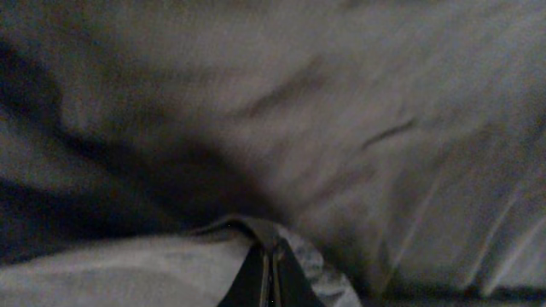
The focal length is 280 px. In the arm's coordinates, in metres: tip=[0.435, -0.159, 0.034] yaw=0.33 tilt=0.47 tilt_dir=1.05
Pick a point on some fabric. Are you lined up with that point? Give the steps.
Fabric: pixel (257, 128)
Going straight down, the gripper lands at: (238, 207)
Gap right in the image ~ 0.008 m
Gap up in the image ~ 0.039 m
Image right, in the arm's axes = (cos(yaw), sin(yaw)) = (cos(0.33), sin(0.33)) = (0.946, 0.324)
Image up, in the arm's axes = (-sin(yaw), cos(yaw)) = (-0.324, 0.946)
Move = gap right * image right + gap up * image up = 0.008 * (0.946, 0.324) + 0.039 * (-0.324, 0.946) = (-0.005, 0.039) m
Goal = tip + move = (0.435, -0.159) + (-0.005, 0.039) = (0.430, -0.120) m
Length of the move = sqrt((-0.005)**2 + 0.039**2) = 0.039 m
Lined up (within 0.02 m)? 0.039 >= 0.02, so no
